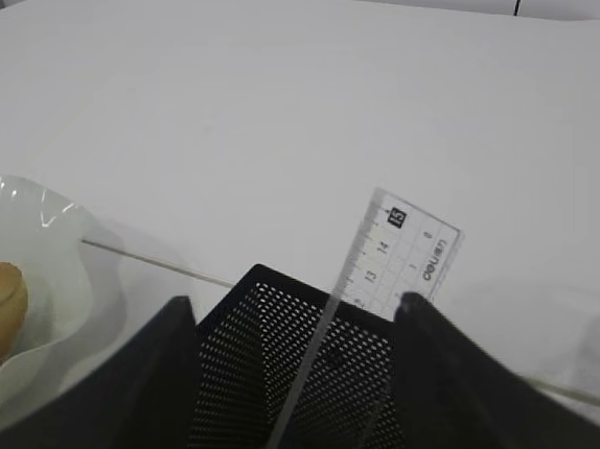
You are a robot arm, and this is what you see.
Prompt: For the surface at (176, 294) and the surface at (29, 62), whose distance to the camera is larger? Answer in a sentence.
Response: That's the surface at (29, 62).

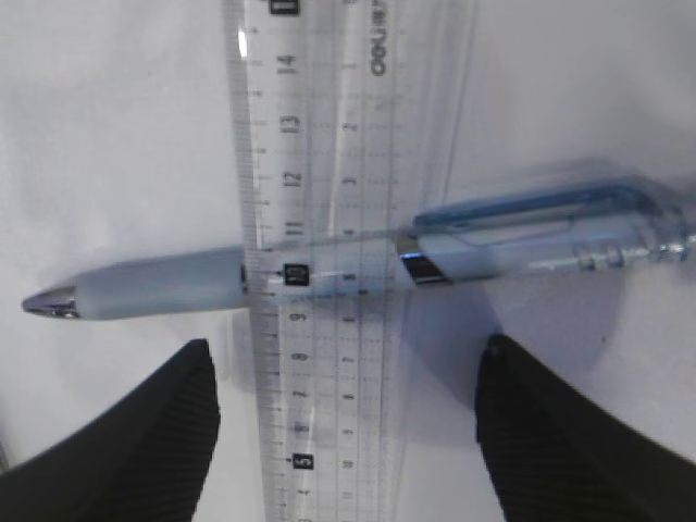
Prompt: For the surface at (603, 481) and the surface at (459, 150), whose distance to the camera is larger? Answer in a sentence.
Response: That's the surface at (459, 150).

